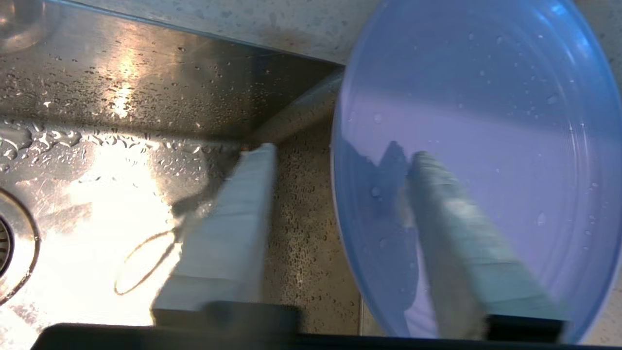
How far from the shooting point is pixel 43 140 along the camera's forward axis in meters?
0.29

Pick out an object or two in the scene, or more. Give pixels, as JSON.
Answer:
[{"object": "sink", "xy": [121, 73]}]

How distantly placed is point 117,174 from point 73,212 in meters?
0.05

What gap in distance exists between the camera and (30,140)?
290 mm

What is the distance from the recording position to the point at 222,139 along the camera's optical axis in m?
0.36

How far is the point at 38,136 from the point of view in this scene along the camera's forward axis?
0.960 feet

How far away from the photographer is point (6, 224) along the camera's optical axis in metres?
0.28

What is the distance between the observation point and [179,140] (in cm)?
34.3

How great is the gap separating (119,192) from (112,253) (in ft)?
0.20

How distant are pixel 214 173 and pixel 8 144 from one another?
0.606ft

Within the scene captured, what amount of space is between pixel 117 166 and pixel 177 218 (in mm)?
80

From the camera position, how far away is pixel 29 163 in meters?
0.29

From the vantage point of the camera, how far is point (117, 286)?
315 mm

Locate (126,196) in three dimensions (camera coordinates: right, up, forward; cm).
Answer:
(-19.3, -2.2, 32.2)

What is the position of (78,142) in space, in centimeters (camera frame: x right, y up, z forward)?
(-23.1, 3.3, 30.6)
